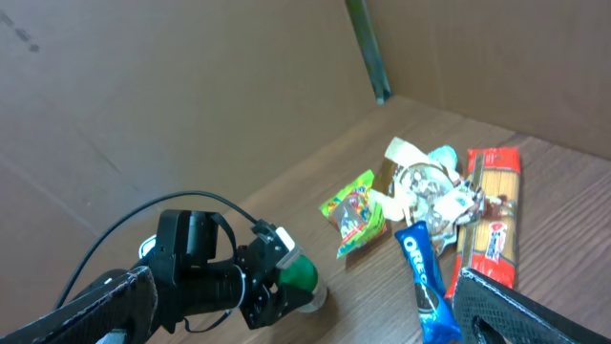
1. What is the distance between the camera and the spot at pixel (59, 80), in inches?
It's 23.3 inches away.
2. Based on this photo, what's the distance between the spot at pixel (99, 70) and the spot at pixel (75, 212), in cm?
Looks like 32.9 centimetres.
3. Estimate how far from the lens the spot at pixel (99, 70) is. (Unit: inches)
Depth: 24.0 inches.
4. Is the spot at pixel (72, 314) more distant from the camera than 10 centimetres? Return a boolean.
False
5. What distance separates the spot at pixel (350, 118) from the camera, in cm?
It's 89.8 centimetres away.
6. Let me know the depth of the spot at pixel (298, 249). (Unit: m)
Close to 0.410 metres.
